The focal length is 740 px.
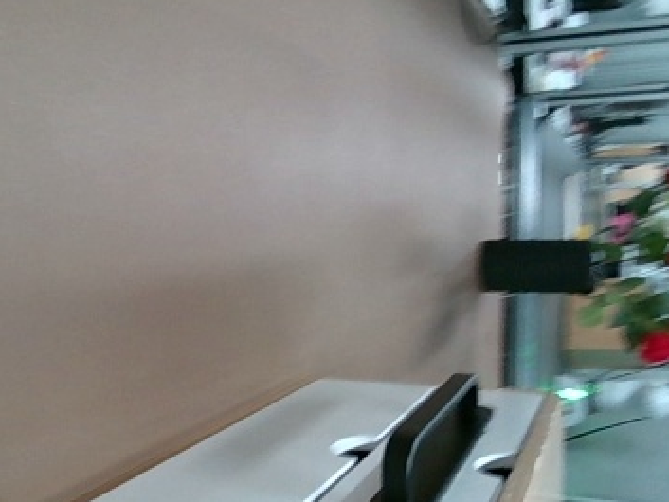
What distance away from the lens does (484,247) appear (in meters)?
1.38

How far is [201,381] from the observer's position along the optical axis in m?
0.47

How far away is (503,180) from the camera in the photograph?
1614 millimetres

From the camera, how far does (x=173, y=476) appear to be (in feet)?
1.29

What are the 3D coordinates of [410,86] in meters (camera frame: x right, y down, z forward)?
(0.093, -0.201, 0.925)

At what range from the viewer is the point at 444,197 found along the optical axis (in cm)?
109.8

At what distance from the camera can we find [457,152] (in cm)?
119.5

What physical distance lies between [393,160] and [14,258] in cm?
58.7

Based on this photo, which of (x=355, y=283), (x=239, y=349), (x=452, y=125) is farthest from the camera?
(x=452, y=125)

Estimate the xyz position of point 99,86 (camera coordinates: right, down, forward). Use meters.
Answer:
(-0.120, -0.084, 0.377)

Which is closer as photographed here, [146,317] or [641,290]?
[146,317]

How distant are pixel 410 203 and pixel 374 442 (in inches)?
20.47

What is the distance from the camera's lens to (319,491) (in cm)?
36.4

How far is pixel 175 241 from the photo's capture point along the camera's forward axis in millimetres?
439

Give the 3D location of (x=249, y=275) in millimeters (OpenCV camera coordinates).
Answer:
(-62, 18, 530)

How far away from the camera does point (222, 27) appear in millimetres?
496

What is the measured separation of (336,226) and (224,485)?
1.142 feet

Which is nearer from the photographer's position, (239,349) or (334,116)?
(239,349)

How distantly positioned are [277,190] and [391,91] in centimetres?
32.1

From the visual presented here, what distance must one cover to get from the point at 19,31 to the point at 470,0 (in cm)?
106.9

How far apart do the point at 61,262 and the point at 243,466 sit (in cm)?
15.2

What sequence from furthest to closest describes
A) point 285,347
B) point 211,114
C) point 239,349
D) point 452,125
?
1. point 452,125
2. point 285,347
3. point 239,349
4. point 211,114
